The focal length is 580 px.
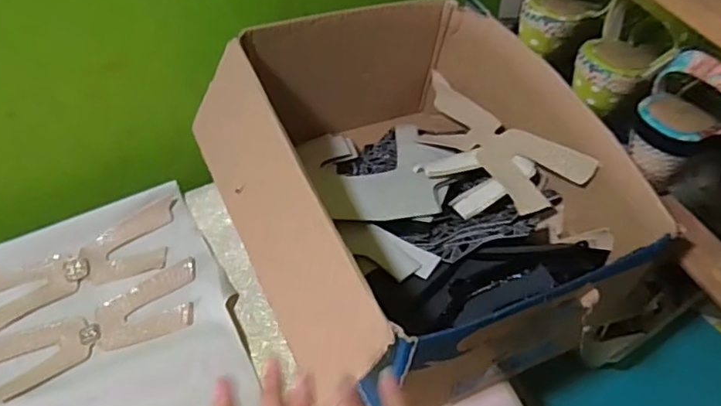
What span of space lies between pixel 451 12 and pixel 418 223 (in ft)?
0.79

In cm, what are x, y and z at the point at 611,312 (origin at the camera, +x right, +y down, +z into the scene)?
(29.0, 12.7, 68.0)

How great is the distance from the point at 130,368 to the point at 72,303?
0.11 metres

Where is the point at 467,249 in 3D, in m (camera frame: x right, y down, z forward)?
(0.101, 0.044, 0.553)

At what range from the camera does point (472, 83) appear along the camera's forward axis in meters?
0.68

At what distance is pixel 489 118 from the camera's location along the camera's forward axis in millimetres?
645

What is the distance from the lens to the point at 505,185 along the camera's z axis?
23.14 inches

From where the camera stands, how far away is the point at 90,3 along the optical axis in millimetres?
538

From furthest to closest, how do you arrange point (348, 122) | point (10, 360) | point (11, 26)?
1. point (348, 122)
2. point (10, 360)
3. point (11, 26)

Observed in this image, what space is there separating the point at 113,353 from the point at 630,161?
0.53 meters

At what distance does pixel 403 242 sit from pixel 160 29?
1.075 ft

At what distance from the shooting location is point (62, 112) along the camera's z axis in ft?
2.00

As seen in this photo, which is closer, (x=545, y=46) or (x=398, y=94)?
(x=545, y=46)

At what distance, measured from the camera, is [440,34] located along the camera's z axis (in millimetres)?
666

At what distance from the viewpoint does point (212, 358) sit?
569 mm

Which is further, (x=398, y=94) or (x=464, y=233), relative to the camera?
(x=398, y=94)

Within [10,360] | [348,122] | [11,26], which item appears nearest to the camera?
[11,26]

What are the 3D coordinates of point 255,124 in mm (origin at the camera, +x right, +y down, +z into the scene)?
(-94, -70, 522)

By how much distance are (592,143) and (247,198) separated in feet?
1.06

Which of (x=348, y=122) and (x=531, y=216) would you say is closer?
(x=531, y=216)

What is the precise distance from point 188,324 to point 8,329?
188mm

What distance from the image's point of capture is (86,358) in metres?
0.58

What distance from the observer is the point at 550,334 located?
0.52 metres
